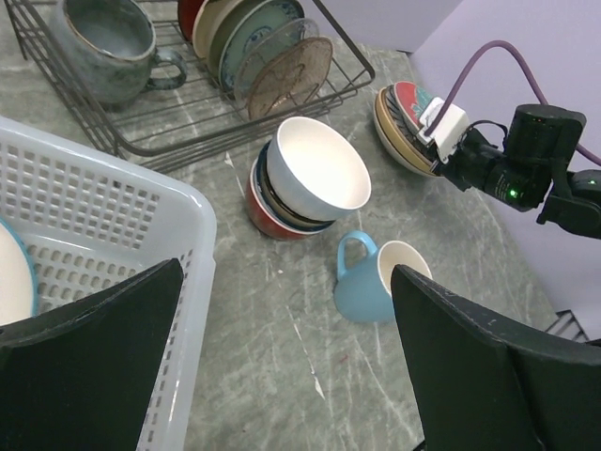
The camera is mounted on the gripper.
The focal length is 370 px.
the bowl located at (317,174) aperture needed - 0.11 meters
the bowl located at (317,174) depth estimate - 0.41 meters
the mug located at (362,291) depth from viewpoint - 0.42 meters
